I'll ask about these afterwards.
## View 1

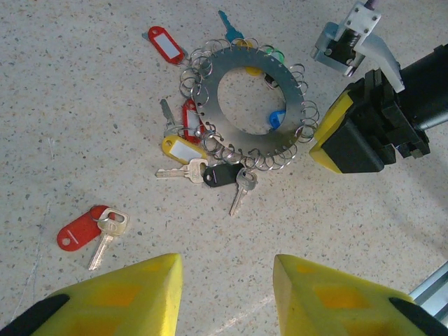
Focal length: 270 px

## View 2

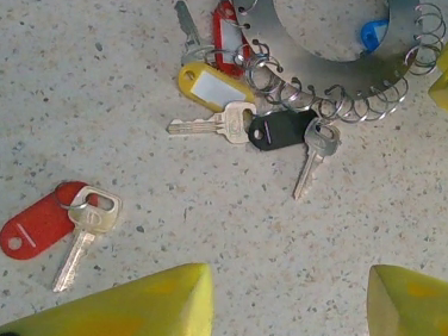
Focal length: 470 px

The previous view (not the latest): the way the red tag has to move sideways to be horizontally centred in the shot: right.
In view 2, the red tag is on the left.
